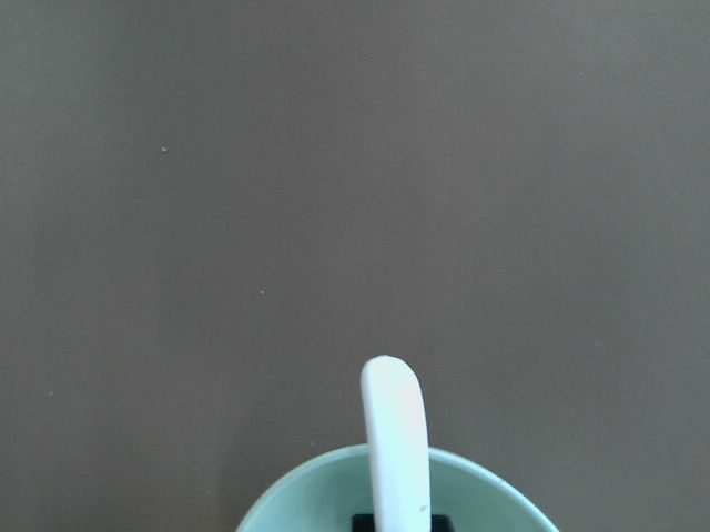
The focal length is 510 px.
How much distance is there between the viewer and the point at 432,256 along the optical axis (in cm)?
23.7

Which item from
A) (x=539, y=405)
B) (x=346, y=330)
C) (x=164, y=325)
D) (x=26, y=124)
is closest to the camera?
(x=539, y=405)

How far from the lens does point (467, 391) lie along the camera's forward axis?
0.227m

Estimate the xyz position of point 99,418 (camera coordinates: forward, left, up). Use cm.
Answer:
(26.7, 13.4, -8.0)

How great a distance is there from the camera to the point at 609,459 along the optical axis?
0.212 m

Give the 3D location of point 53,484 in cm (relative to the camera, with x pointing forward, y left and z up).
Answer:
(26.9, 16.0, -11.7)

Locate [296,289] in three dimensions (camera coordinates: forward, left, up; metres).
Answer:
(0.250, 0.029, -0.012)

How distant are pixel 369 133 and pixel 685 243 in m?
0.146

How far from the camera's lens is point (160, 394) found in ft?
0.855

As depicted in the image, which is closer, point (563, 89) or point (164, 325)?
point (563, 89)

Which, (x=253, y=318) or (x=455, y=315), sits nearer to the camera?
(x=455, y=315)

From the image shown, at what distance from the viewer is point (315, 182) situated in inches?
9.96

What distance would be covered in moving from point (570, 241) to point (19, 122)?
1.013 feet

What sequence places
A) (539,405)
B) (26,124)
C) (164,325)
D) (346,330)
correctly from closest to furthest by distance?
(539,405), (346,330), (164,325), (26,124)

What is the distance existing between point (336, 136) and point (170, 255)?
10.6 centimetres

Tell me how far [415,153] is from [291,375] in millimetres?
121

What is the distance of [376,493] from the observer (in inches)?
5.00

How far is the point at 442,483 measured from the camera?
0.592ft

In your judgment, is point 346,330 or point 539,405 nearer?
point 539,405

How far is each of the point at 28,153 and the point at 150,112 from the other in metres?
0.081

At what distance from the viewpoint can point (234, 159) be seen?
26.5 centimetres

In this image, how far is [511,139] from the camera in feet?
0.767

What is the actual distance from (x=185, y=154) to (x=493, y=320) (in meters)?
0.178
